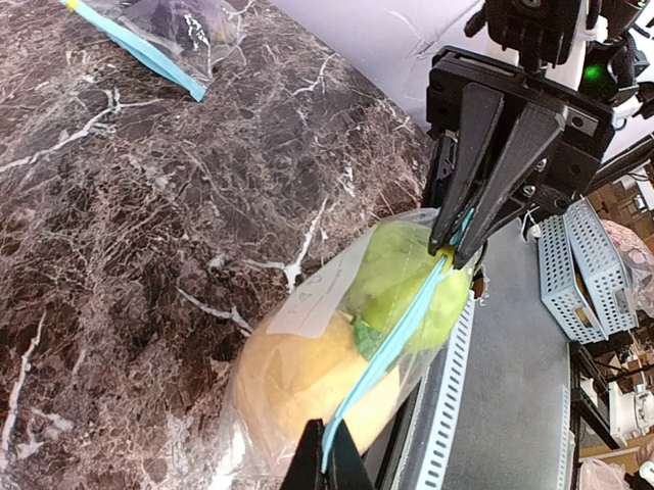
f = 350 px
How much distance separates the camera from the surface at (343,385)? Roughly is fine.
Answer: Around 0.12 m.
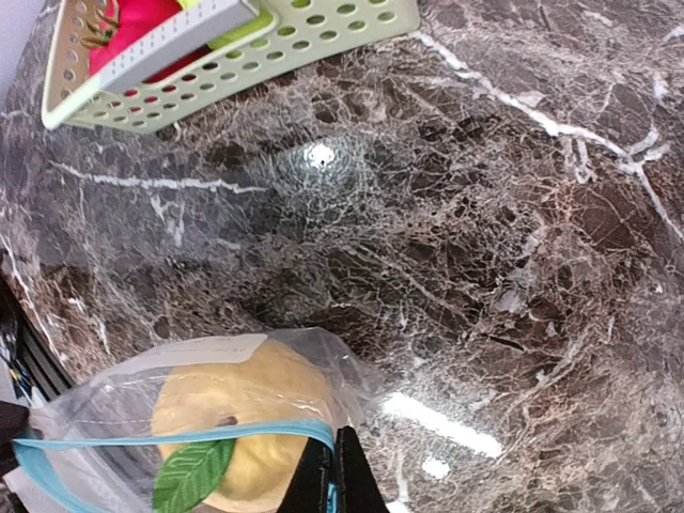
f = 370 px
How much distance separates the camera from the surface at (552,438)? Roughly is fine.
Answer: Around 0.14 m.
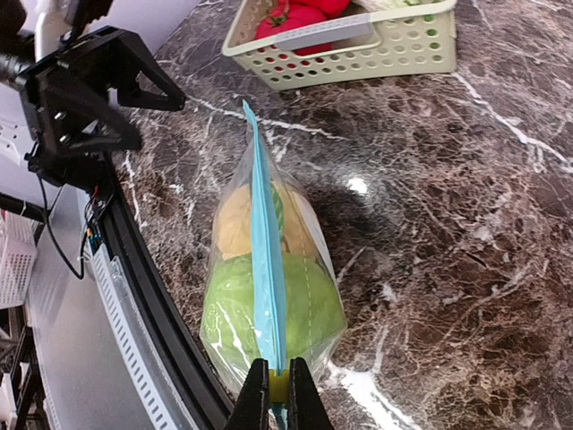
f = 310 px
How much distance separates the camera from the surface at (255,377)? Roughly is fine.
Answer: Around 0.08 m.
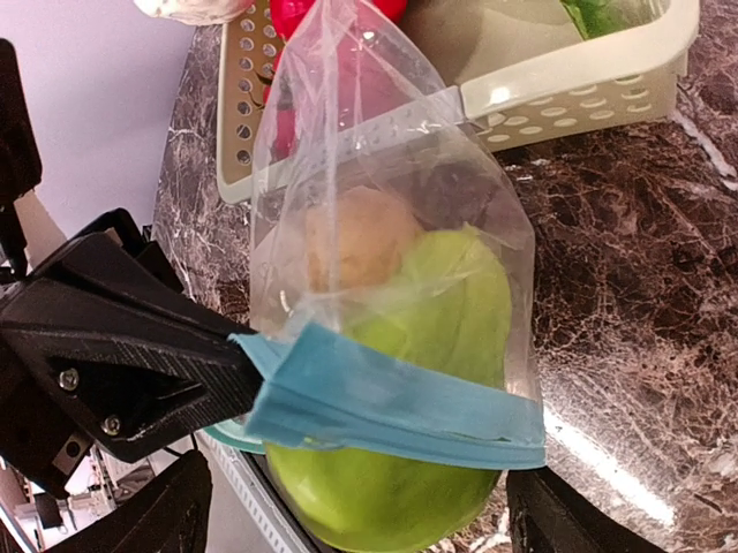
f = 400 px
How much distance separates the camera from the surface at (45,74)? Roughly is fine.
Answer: Around 0.39 m.
